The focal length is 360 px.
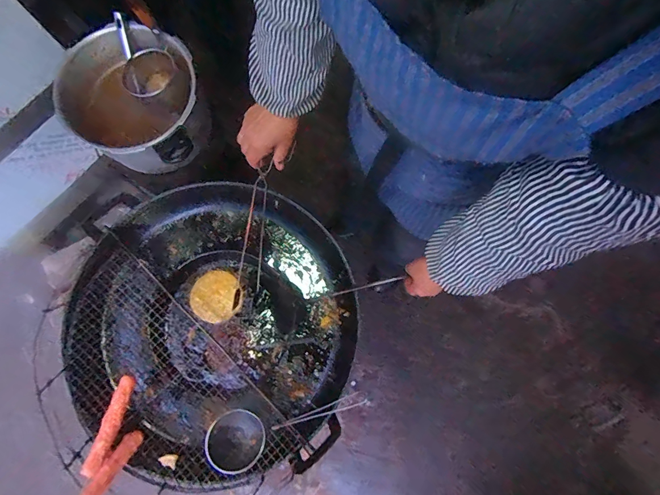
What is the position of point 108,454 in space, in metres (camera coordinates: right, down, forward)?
(-0.365, 0.341, 0.592)

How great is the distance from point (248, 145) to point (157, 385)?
0.494 meters

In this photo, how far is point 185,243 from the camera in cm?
76.9

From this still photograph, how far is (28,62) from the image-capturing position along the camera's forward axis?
841 mm

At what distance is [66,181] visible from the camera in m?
1.085

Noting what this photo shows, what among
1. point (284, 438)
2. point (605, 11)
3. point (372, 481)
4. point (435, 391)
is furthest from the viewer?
point (435, 391)

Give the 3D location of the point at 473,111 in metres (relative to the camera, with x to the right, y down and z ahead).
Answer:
(0.094, -0.089, 0.235)

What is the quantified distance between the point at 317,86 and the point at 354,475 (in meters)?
1.198

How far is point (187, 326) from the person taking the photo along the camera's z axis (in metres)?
0.756

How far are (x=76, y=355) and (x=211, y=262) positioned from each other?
29.5cm

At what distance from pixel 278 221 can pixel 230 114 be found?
0.336 m

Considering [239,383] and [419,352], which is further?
[419,352]

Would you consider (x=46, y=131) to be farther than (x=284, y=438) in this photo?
Yes

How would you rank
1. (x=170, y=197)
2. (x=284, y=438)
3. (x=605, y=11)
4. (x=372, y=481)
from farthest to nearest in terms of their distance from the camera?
(x=372, y=481) → (x=170, y=197) → (x=284, y=438) → (x=605, y=11)

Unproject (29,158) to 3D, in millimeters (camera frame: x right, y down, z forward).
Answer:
(-794, -235, 951)

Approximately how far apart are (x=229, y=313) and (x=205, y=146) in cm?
41.9

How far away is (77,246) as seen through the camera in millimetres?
1318

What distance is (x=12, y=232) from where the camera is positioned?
3.469ft

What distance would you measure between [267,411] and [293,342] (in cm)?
13.9

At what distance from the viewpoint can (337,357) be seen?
0.716 metres

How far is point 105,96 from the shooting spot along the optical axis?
0.852 metres

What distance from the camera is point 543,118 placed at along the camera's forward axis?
0.694ft

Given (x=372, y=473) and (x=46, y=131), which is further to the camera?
(x=372, y=473)
